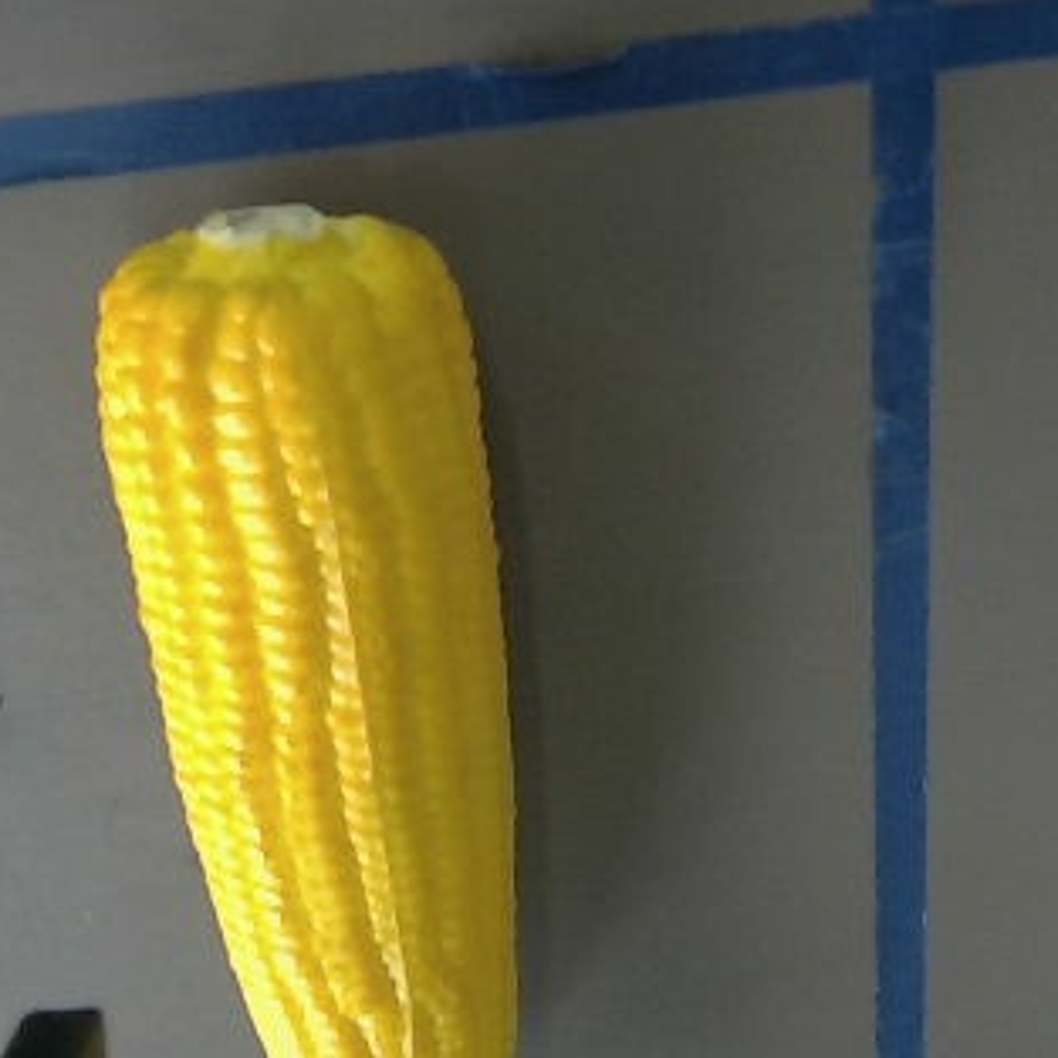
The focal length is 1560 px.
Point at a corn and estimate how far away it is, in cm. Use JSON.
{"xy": [289, 397], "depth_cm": 19.3}
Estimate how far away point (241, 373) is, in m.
0.193
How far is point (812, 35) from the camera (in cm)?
22.9
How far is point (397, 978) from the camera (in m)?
0.231
